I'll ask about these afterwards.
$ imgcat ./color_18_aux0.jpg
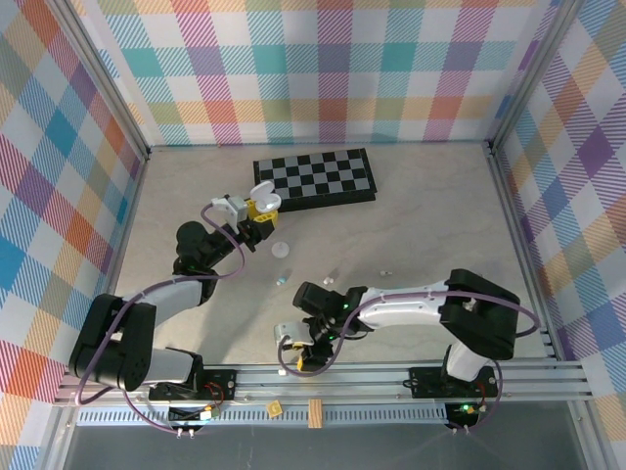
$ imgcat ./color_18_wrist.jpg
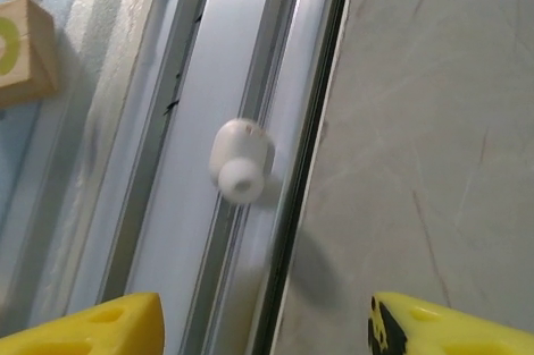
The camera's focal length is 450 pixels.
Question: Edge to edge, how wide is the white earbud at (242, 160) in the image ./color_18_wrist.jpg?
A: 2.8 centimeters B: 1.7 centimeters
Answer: B

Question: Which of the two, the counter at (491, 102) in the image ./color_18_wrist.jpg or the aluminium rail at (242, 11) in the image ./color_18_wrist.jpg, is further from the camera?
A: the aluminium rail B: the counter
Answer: A

